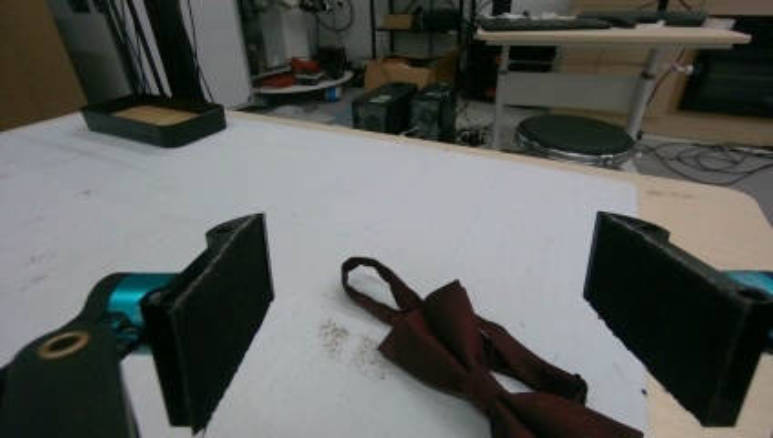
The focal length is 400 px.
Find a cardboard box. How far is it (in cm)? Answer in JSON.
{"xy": [420, 70], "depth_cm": 253.3}
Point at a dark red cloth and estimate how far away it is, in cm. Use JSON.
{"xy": [449, 345], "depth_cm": 20.3}
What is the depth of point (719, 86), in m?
2.118
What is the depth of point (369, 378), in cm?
21.0
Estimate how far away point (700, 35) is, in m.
1.268
